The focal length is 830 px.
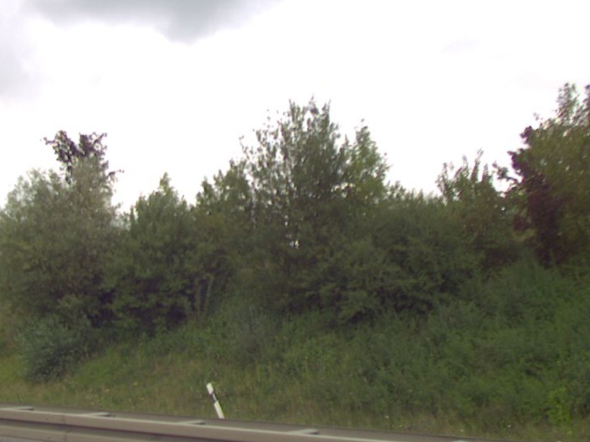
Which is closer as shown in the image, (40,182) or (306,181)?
(306,181)

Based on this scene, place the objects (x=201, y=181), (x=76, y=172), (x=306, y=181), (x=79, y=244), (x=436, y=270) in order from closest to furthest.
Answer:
(x=436, y=270), (x=306, y=181), (x=79, y=244), (x=76, y=172), (x=201, y=181)

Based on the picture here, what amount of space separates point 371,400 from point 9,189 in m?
18.4

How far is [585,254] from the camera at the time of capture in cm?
2451

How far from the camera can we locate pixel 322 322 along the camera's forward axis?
84.6 ft

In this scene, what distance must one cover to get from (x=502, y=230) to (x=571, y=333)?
5.93 meters

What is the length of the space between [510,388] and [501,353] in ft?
4.19

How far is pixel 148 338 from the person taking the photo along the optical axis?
3014 centimetres

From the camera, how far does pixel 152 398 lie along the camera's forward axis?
25265mm

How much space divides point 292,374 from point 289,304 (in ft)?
10.7

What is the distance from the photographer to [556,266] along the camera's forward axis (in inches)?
1007

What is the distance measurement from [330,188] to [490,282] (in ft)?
18.6

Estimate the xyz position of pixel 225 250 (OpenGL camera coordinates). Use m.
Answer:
(-2.35, -0.94, -27.80)

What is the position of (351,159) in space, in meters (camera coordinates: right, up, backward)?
(1.65, 1.84, -27.23)

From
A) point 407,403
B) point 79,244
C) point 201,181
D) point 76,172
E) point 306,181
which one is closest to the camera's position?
point 407,403

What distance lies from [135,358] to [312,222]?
7801 mm

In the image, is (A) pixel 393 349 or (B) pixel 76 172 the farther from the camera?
(B) pixel 76 172

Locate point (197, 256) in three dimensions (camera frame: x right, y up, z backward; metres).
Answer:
(-3.59, -1.21, -30.25)

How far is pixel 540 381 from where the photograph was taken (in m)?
20.0

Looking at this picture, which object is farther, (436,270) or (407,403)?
(436,270)

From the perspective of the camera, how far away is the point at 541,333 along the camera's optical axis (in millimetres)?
21827

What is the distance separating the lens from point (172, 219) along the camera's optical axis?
30.4 meters

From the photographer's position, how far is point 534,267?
24.7 meters
